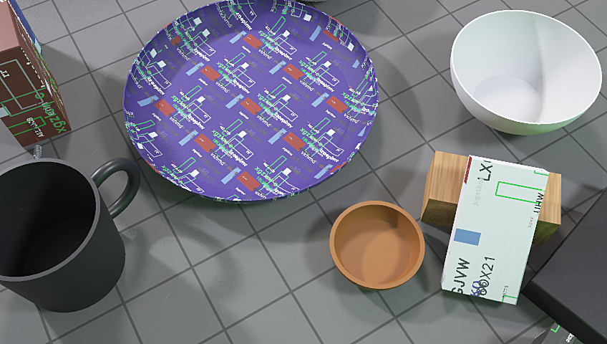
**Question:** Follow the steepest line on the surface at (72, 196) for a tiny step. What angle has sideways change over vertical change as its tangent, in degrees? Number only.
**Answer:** 4

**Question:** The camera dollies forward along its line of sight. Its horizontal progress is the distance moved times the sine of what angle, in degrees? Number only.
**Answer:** 30

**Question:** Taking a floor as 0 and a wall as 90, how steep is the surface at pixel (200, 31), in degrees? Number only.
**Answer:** 34

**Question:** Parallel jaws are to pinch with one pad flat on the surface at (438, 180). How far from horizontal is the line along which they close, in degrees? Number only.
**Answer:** 90

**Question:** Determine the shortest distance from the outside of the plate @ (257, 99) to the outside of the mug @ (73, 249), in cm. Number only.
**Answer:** 1.5

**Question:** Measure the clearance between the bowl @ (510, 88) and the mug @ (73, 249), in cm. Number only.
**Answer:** 27.0

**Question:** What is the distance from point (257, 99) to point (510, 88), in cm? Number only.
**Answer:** 23.8

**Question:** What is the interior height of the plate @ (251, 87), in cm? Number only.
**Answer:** 2.3

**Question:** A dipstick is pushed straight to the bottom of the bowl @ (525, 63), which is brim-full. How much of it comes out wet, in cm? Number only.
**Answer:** 5.3

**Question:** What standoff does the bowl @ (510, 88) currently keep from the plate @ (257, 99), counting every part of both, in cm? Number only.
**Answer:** 6.4

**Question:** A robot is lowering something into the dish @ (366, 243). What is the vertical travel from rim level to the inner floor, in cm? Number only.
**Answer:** 1.6

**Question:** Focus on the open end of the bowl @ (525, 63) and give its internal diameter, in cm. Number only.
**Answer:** 12.3

